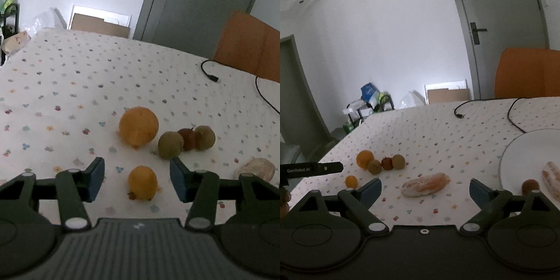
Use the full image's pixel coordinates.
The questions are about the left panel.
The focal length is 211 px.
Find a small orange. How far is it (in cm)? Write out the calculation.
Location: (142, 182)
Edge pixels: (127, 183), (157, 183)
Size in pixels = 157 - 127 = 30 px
Actual size: about 2.4 cm
Depth = focal length * actual size / size in pixels = 211 * 2.4 / 30 = 16.9 cm
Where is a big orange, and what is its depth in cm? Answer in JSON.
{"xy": [138, 127], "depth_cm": 19.5}
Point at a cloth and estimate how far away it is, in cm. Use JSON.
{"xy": [56, 93], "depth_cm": 23.9}
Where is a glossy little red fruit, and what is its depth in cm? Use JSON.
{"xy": [187, 139], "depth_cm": 21.7}
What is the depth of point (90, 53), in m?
0.346
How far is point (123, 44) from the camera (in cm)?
41.8
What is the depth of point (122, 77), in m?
0.307
